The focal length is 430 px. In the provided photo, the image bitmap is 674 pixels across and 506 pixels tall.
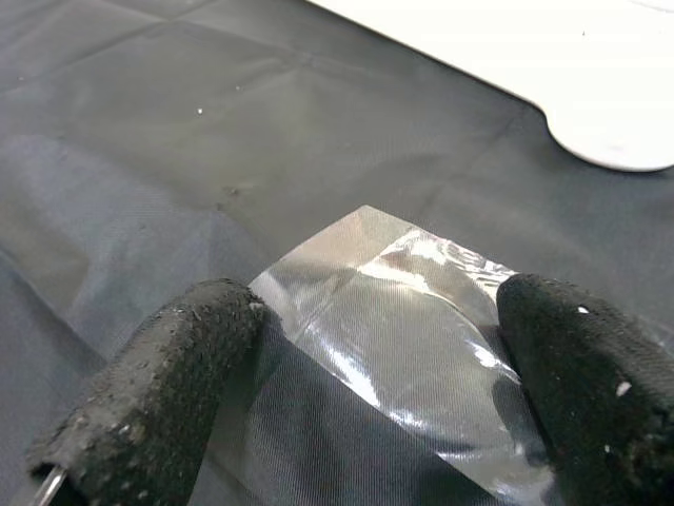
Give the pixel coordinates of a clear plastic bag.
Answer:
[411,347]

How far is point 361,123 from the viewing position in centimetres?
19.8

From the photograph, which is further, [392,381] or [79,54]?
[79,54]

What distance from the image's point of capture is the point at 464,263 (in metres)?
0.134

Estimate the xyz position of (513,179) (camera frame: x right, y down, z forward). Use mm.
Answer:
(68, -29, 168)

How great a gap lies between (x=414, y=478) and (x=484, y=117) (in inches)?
6.41

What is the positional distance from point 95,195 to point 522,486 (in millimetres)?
164

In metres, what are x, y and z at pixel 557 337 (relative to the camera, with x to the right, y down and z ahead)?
(0.040, 0.016, 0.079)

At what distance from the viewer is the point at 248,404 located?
0.332 ft

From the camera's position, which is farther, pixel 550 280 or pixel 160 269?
pixel 160 269

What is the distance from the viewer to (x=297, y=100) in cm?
21.3

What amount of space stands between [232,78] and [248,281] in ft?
0.486

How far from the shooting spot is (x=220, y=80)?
0.228m

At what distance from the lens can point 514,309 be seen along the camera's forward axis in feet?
0.309

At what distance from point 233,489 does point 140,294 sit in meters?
0.063

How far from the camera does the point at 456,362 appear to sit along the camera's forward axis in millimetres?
101

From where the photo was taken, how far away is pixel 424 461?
89 mm

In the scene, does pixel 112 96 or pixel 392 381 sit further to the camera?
pixel 112 96
